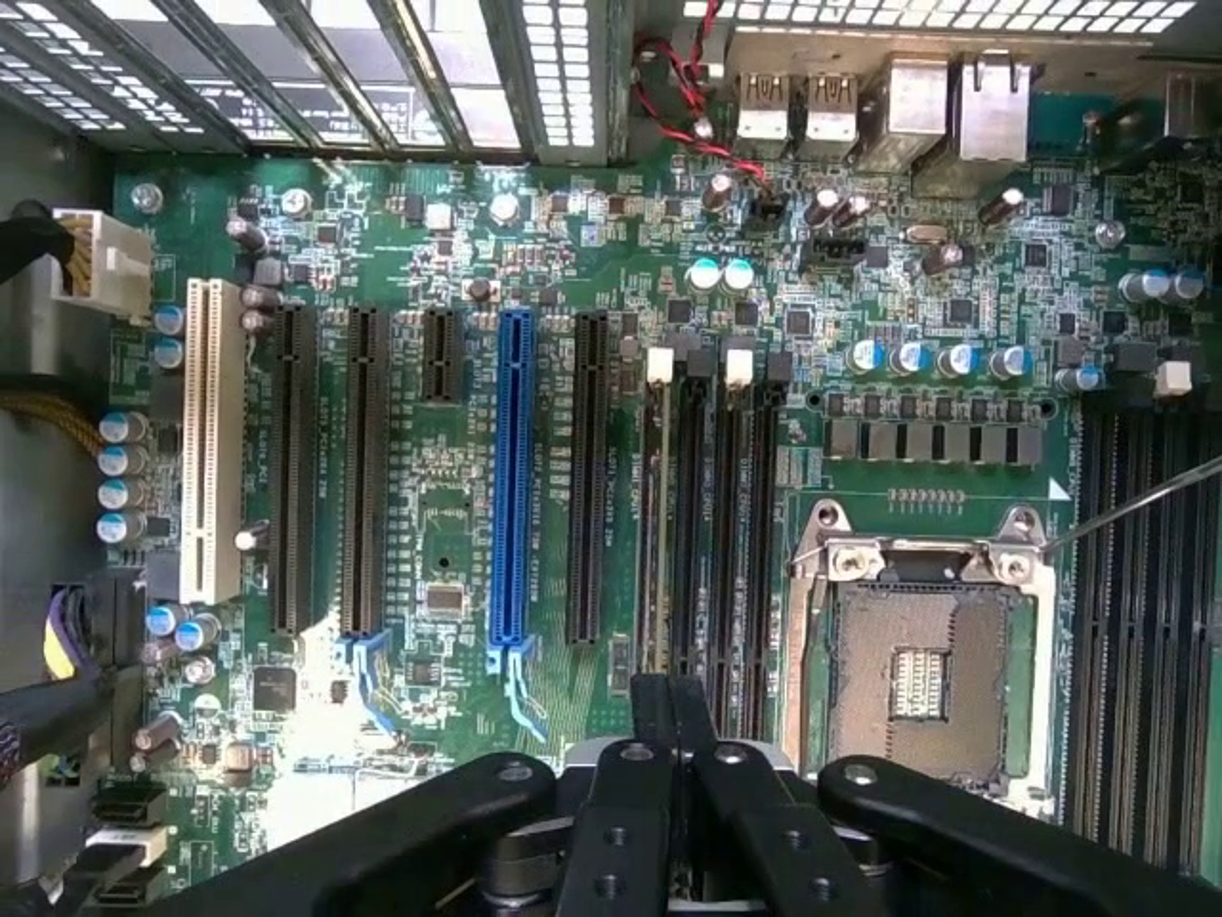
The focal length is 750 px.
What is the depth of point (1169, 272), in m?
0.211
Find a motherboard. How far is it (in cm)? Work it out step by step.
Location: (510, 440)
Opposite edges: (106, 525), (1082, 461)
Size in pixels = √((1082 - 106)² + (525 - 461)²) = 978 px
Physical size ≈ 27.2 cm
Distance from the camera = focal length · physical size / size in pixels = 750 · 27.2 / 978 = 20.9 cm
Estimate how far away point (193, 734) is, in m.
0.212
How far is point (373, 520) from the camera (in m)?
0.203
